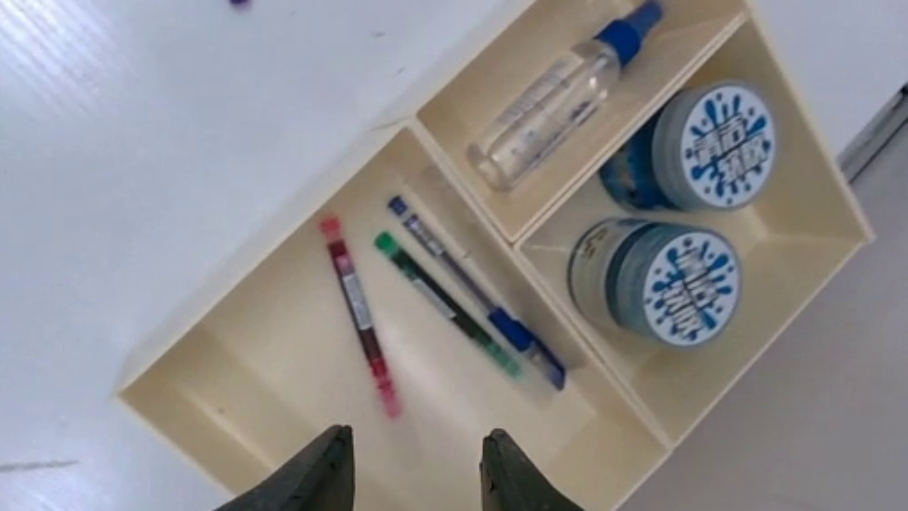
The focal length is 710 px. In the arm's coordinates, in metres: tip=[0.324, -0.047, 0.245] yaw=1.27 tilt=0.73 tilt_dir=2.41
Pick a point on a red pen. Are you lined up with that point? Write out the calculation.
Red pen: pixel (349, 282)
Going straight down, the gripper lands at: (277, 300)
Error right in the image ≈ 0.036 m
Error up in the image ≈ 0.008 m
Image right, in the arm's axes = (cos(yaw), sin(yaw)) = (cos(1.27), sin(1.27)) = (0.296, 0.955)
Image up, in the arm's axes = (-sin(yaw), cos(yaw)) = (-0.955, 0.296)
Move = error right × image right + error up × image up = 0.036 × (0.296, 0.955) + 0.008 × (-0.955, 0.296) = (0.003, 0.037) m
New position = tip + move = (0.324, -0.047) + (0.003, 0.037) = (0.327, -0.010) m
Length of the move = √(0.003² + 0.037²) = 0.037 m
Lined up (within 0.02 m)? 0.037 ≥ 0.02, so no
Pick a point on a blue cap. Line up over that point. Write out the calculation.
Blue cap: pixel (625, 34)
Going straight down, the gripper lands at: (277, 300)
Error right in the image ≈ 0.181 m
Error up in the image ≈ 0.133 m
Image right, in the arm's axes = (cos(yaw), sin(yaw)) = (cos(1.27), sin(1.27)) = (0.296, 0.955)
Image up, in the arm's axes = (-sin(yaw), cos(yaw)) = (-0.955, 0.296)
Move = error right × image right + error up × image up = 0.181 × (0.296, 0.955) + 0.133 × (-0.955, 0.296) = (-0.073, 0.212) m
New position = tip + move = (0.324, -0.047) + (-0.073, 0.212) = (0.251, 0.165) m
Length of the move = √((-0.073)² + 0.212²) = 0.224 m
Lined up before moving (within 0.02 m)? 0.224 ≥ 0.02, so no
